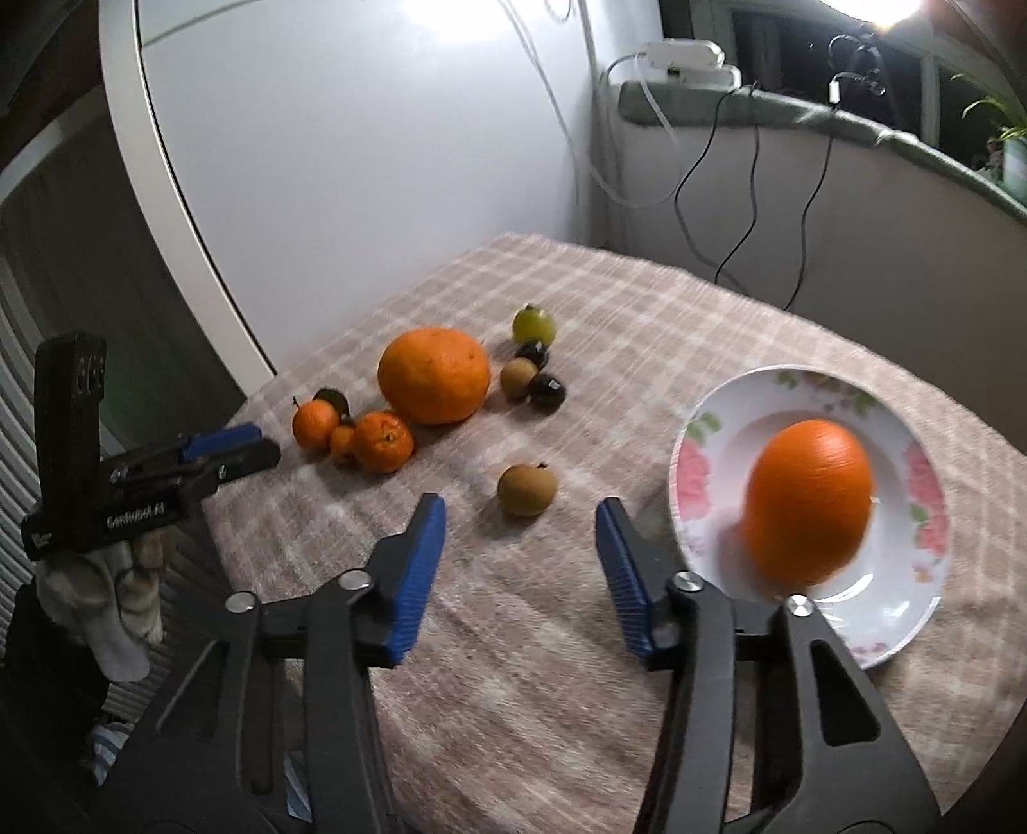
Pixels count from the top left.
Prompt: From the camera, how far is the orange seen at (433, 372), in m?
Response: That's 0.233 metres.

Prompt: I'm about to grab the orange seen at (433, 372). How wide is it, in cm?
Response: 7.3 centimetres, roughly.

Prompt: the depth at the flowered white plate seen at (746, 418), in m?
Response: I'd estimate 0.200 metres.

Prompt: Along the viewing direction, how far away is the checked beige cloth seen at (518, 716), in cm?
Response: Its depth is about 13.2 centimetres.

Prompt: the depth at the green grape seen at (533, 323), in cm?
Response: I'd say 29.7 centimetres.

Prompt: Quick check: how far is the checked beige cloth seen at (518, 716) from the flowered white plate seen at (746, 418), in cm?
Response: About 19.5 centimetres, straight-line.

